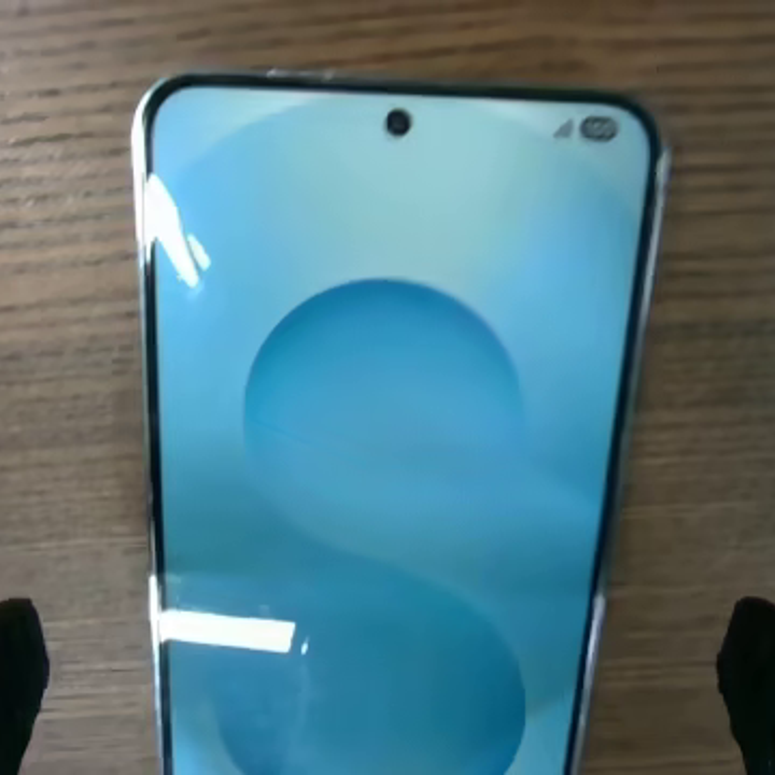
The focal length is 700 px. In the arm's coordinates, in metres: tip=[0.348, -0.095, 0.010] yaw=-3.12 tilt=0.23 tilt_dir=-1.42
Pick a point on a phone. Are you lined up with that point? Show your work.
Phone: at (399, 410)
Spot straight below the gripper: (385, 582)
Gap right in the image: about 0.002 m
Gap up in the image: about 0.028 m
Image right, in the arm's axes = (cos(yaw), sin(yaw)) = (cos(-3.12), sin(-3.12)) = (-1.000, -0.022)
Image up, in the arm's axes = (-sin(yaw), cos(yaw)) = (0.022, -1.000)
Move = gap right * image right + gap up * image up = 0.002 * (-1.000, -0.022) + 0.028 * (0.022, -1.000) = (-0.001, -0.028) m
New position = tip + move = (0.348, -0.095) + (-0.001, -0.028) = (0.347, -0.123) m
Length of the move = sqrt((-0.001)^2 + (-0.028)^2) = 0.028 m
Lined up (within 0.02 m)? 0.028 >= 0.02, so no
